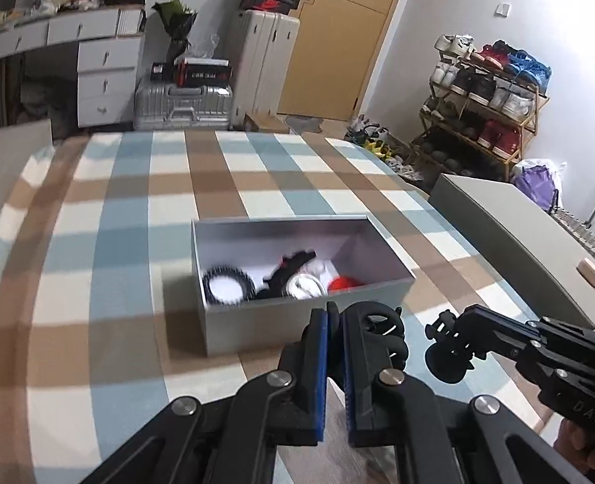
Operator: need distance the shoe rack seen at (482, 103) to the white drawer desk seen at (100, 68)
A rough figure will do. Tell me briefly.
Robot: Around 1935 mm, point to point.
Operator: Depth to the checked tablecloth seen at (134, 212), please. A rough figure will do. Tell me briefly.
Robot: 342 mm.
Operator: Under 2600 mm from the camera, the shoe rack seen at (482, 103)?
Robot: yes
Operator: whats closer to the camera the grey block seen at (507, 232) or the white drawer desk seen at (100, 68)
Tell me briefly.
Robot: The grey block is in front.
Operator: If I'm looking through this camera, how far away is the open grey box seen at (244, 326)? A rough figure will do. Tell me briefly.
Robot: Roughly 213 mm.
